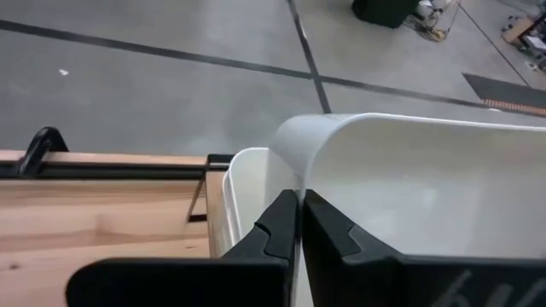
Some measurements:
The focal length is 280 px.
In camera coordinates, point (329, 31) has a depth of 2.70 m.
In camera coordinates, point (388, 49) has a depth of 2.94 m.
In camera coordinates, point (396, 49) has a depth of 3.00 m.
In camera coordinates, point (159, 39) has a depth of 1.77 m.
In camera coordinates, point (441, 56) has a depth of 3.31 m.
In camera coordinates, point (153, 215) has a depth of 0.41 m.
The distance between the camera and point (131, 84) comes out to 1.51 m.
